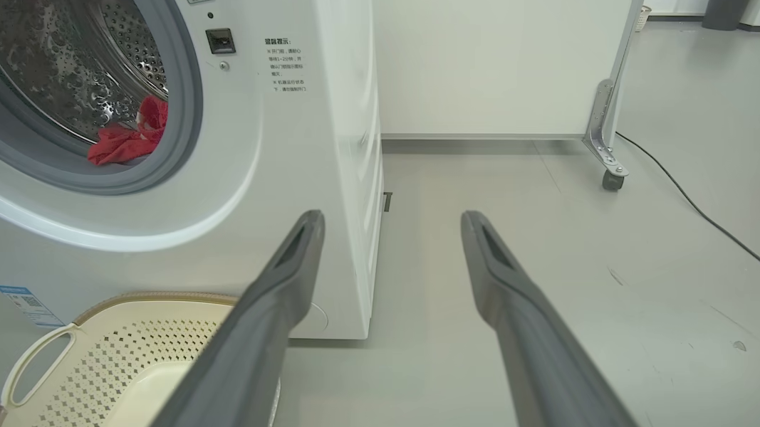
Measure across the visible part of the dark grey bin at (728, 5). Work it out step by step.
Actual size: about 28.2 cm
Endpoints: (708, 1), (745, 9)
Apparent size = sqrt((745 - 708)^2 + (9 - 1)^2) = 38 px
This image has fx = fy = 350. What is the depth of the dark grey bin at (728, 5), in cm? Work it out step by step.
Distance = focal length * actual size / apparent size = 350 * 28.2 / 38 = 259.7 cm
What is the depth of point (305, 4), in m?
0.271
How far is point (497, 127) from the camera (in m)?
0.957
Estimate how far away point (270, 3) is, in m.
0.270
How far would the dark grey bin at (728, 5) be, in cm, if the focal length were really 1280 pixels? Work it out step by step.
Distance = focal length * actual size / apparent size = 1280 * 28.2 / 38 = 949.9 cm
